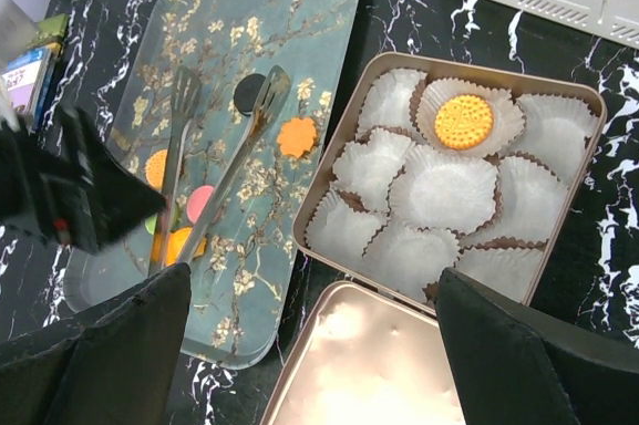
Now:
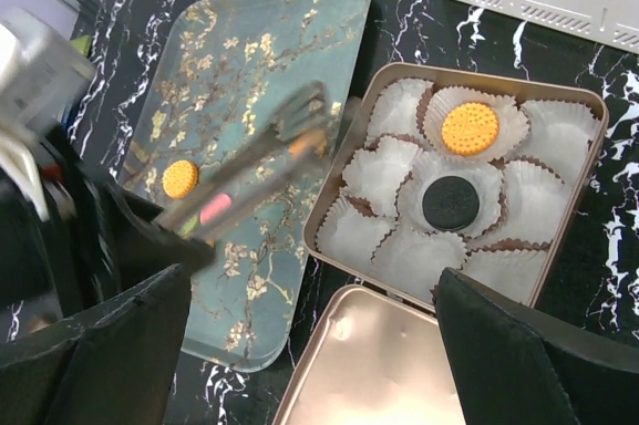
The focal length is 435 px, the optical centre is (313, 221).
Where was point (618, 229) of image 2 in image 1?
[611, 227]
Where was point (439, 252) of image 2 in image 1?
[431, 249]
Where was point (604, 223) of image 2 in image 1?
[597, 220]
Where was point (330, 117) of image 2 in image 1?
[320, 107]
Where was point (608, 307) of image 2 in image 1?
[600, 305]
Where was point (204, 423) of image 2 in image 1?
[191, 420]
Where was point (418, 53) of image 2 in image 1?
[410, 42]
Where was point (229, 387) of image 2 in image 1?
[216, 384]
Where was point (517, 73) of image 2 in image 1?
[512, 65]
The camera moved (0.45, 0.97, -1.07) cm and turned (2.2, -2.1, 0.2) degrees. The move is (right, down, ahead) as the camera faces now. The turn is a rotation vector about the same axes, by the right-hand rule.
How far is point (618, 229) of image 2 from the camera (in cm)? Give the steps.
Match in image 1: (611, 227)
Lens distortion: small
With the camera's turn undone = (611, 227) rotated by (-2.2, 2.1, -0.2) degrees = (635, 243)
Parallax in x = 635 - 618 = 17 px
Pixels from centre = 635 - 313 = 322 px
Depth = (focal length * move right - pixels from centre * move ahead) / parallax = (435 * 0.45 - 322 * (-1.07)) / 17 = (195.75 - (-344.54)) / 17 = 540.29 / 17 = 31.8 cm
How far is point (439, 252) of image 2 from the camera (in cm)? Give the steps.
Match in image 1: (431, 249)
Lens distortion: small
With the camera's turn undone = (431, 249) rotated by (-2.2, 2.1, -0.2) degrees = (449, 266)
Parallax in y = 266 - 252 = 14 px
Pixels from centre = 266 - 221 = 45 px
Depth = (focal length * move down - pixels from centre * move ahead) / parallax = (435 * 0.97 - 45 * (-1.07)) / 14 = (421.95 - (-48.15)) / 14 = 470.1 / 14 = 33.6 cm
